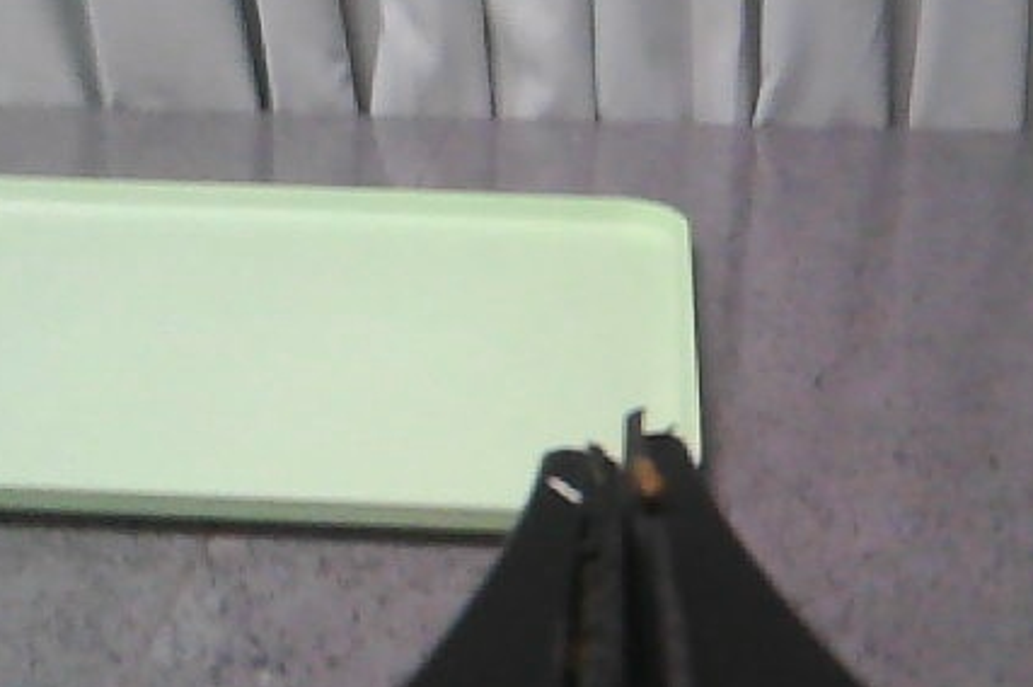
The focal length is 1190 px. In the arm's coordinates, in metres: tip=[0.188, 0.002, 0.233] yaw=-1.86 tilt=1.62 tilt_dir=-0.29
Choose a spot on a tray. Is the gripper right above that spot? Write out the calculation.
Tray: pixel (122, 347)
Going straight down, the gripper lands: below the image
Error right in the image ≈ -0.185 m
Error up in the image ≈ 0.304 m
Image right, in the arm's axes = (cos(yaw), sin(yaw)) = (cos(-1.86), sin(-1.86)) = (-0.285, -0.958)
Image up, in the arm's axes = (-sin(yaw), cos(yaw)) = (0.958, -0.285)
Move = error right × image right + error up × image up = -0.185 × (-0.285, -0.958) + 0.304 × (0.958, -0.285) = (0.344, 0.091) m
New position = tip + move = (0.188, 0.002) + (0.344, 0.091) = (0.532, 0.093) m
Distance to move = √(0.344² + 0.091²) = 0.356 m
Lined up (within 0.02 m)? 0.356 ≥ 0.02, so no
